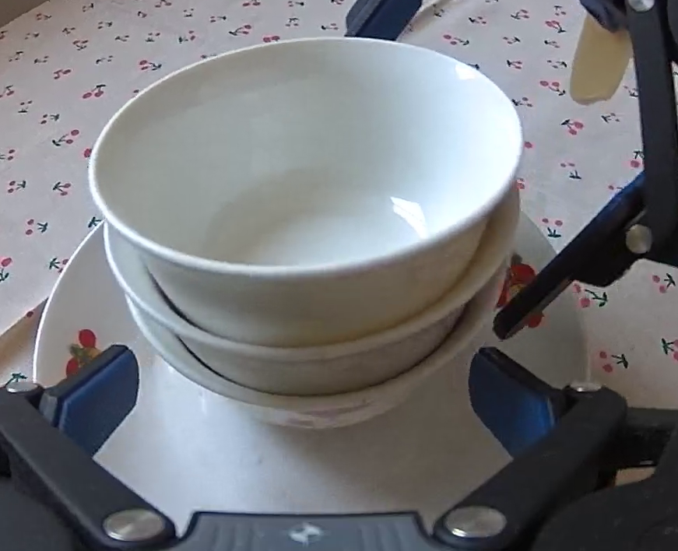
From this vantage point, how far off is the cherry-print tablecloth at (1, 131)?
The cherry-print tablecloth at (1, 131) lies at roughly 31.6 cm from the camera.
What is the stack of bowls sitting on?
The stack of bowls is sitting on a large white plate.
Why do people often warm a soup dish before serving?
A warm dish helps keep the soup hot for longer.
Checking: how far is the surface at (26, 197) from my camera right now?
The distance between the lens and the surface at (26, 197) is 28.0 cm.
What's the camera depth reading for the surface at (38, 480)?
The range from the camera to the surface at (38, 480) is 6.9 cm.
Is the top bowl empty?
Yes, the top bowl is empty.
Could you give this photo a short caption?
Stacked white bowls near robot grippers
